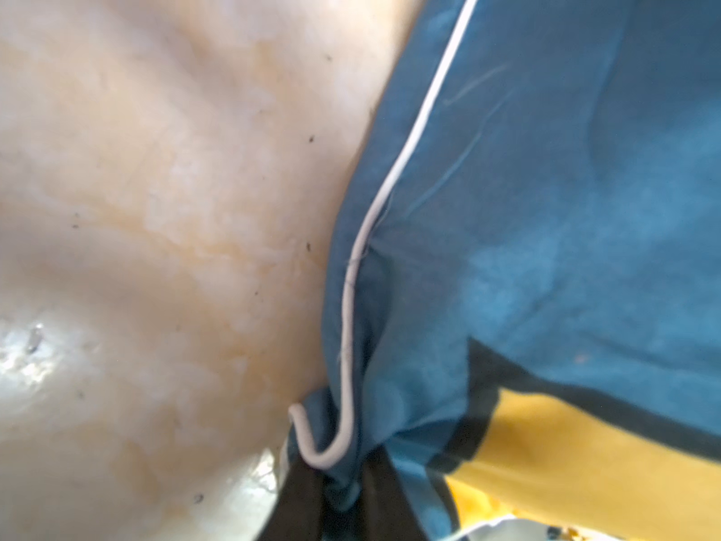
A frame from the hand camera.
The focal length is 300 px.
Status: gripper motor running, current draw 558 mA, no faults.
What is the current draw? 558 mA
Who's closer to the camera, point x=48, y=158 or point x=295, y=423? Point x=48, y=158.
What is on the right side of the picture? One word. Fabric
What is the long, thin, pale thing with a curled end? It is a pale cord or piping running along the edge of the cloth.
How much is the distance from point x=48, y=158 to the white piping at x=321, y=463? 93 millimetres.
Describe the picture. A blue cloth with black and yellow areas and a pale cord along its edge lies on a shiny beige surface, with dark gripper tips at the bottom.
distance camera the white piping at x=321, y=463 74 millimetres.
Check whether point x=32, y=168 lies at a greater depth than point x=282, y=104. No.
